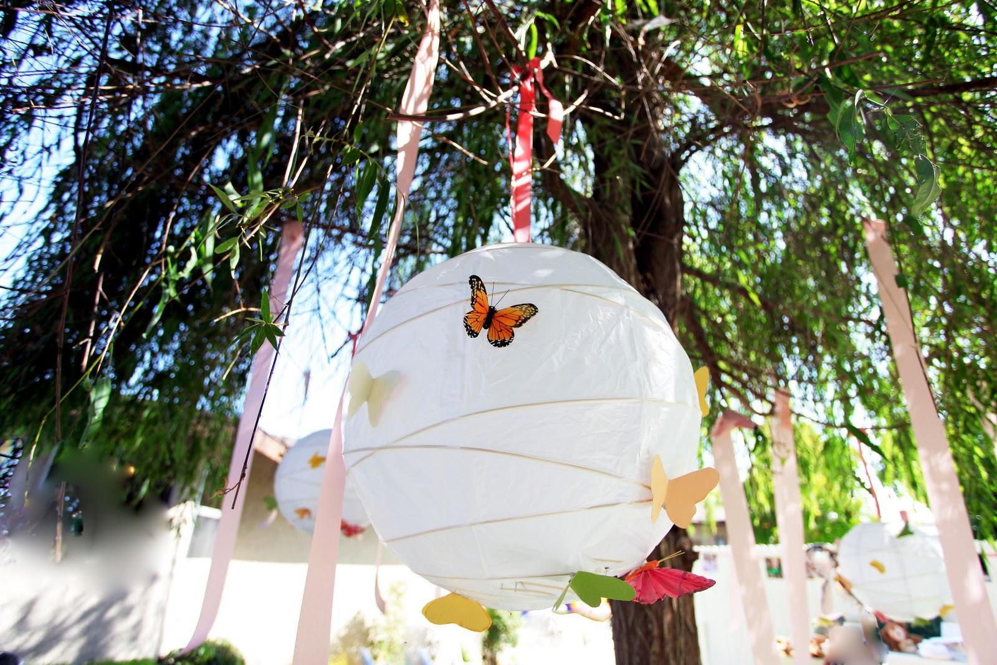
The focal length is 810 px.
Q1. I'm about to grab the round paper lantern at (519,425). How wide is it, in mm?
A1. around 338 millimetres

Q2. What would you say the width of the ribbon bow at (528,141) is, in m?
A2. around 0.059 metres

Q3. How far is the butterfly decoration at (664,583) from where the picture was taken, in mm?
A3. around 793 millimetres

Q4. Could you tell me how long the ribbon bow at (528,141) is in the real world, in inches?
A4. around 9.4 inches

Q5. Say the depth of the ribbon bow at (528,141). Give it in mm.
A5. around 1049 millimetres

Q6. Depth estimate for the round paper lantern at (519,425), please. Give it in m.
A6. around 0.735 metres

